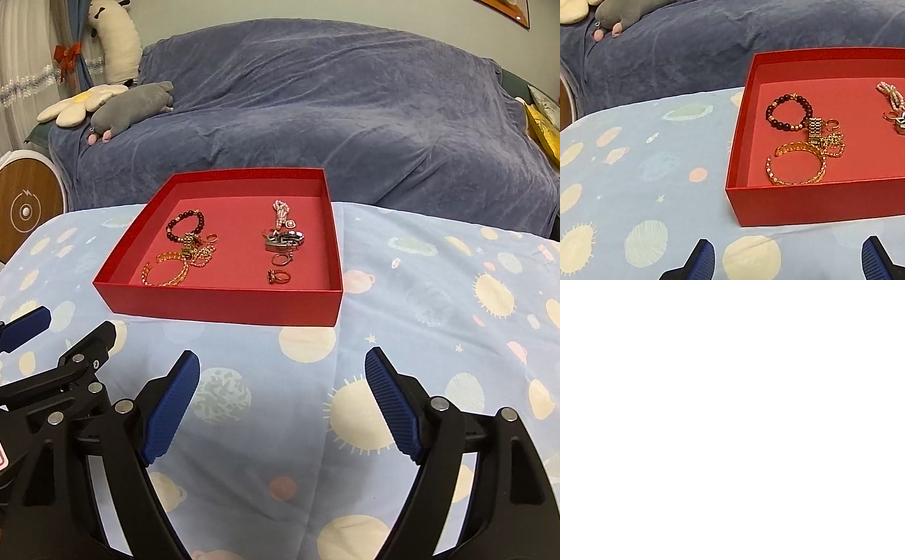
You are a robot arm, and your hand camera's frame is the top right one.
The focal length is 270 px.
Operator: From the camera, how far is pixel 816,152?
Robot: 26.1cm
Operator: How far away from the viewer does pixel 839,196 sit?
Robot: 17.9cm
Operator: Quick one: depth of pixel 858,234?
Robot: 18.5cm
